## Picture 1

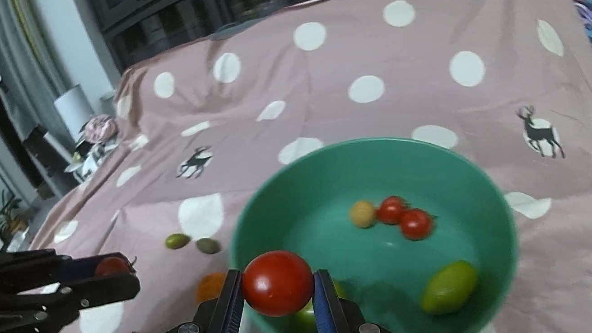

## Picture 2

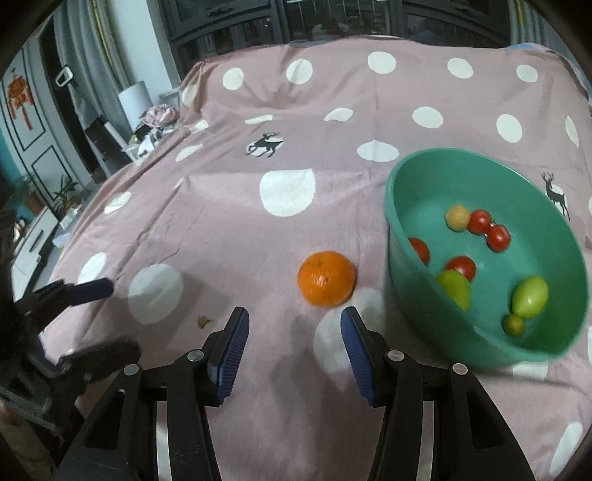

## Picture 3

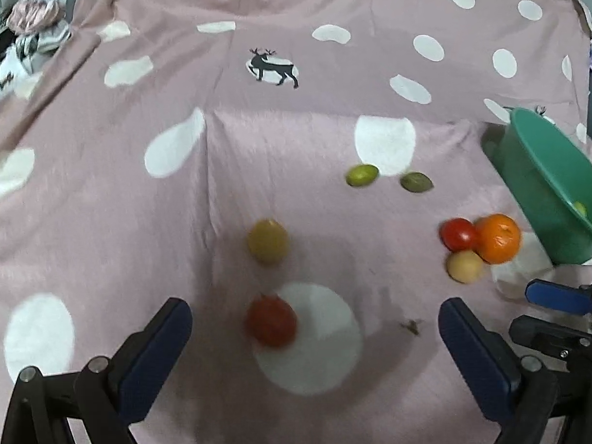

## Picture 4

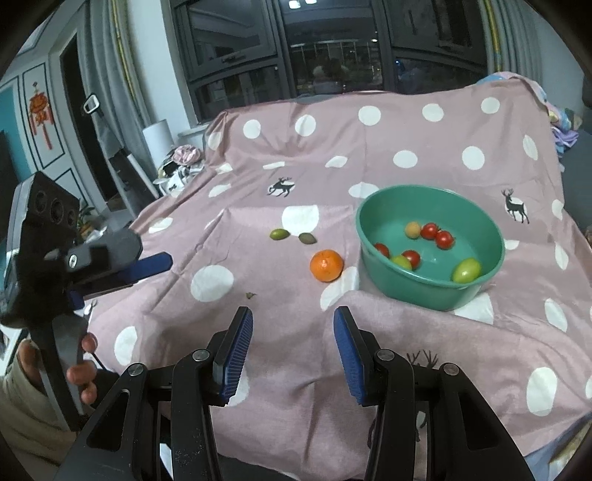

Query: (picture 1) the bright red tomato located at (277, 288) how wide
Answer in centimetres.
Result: 3.0 centimetres
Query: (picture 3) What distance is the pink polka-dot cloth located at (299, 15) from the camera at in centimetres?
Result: 45.7 centimetres
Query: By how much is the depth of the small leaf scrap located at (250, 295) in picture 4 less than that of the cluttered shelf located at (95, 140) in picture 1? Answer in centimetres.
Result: 44.2 centimetres
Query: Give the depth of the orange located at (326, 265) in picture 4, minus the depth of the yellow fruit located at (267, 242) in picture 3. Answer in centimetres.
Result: 10.7 centimetres
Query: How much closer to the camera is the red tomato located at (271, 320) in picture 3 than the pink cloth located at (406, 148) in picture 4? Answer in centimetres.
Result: 39.3 centimetres
